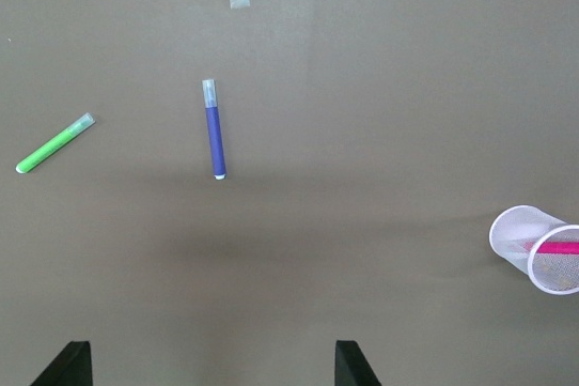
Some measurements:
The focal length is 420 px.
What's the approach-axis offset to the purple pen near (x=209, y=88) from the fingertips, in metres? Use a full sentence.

Along where the gripper points, the separation between its tips and the purple pen near (x=209, y=88) is 0.384 m.

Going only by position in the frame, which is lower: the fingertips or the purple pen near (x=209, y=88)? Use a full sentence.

The fingertips are lower in the frame.

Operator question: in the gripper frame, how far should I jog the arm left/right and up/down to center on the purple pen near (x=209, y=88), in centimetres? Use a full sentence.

Aligning the claw with the purple pen near (x=209, y=88) in the gripper's frame takes 3.0 cm left and 16.5 cm up.

